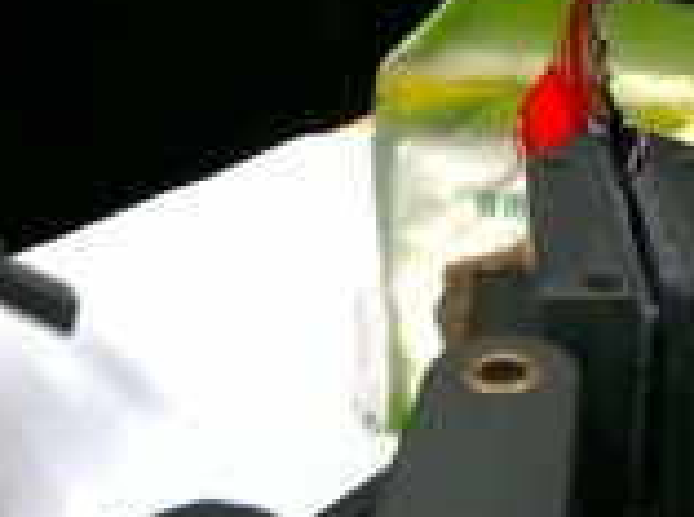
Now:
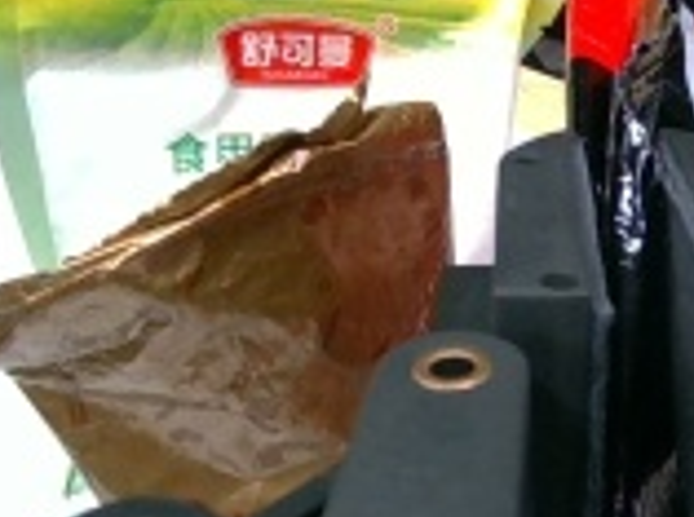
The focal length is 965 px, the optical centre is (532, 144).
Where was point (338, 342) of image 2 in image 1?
hidden
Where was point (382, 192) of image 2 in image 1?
hidden
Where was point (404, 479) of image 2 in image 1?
on the gripper
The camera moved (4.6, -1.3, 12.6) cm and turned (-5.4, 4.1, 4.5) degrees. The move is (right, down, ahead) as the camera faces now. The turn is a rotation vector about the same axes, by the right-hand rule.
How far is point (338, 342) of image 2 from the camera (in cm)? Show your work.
In image 1: hidden, so can't triangulate
Depth ~ 17.9 cm
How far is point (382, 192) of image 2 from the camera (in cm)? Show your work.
In image 1: hidden, so can't triangulate
Depth ~ 17.9 cm
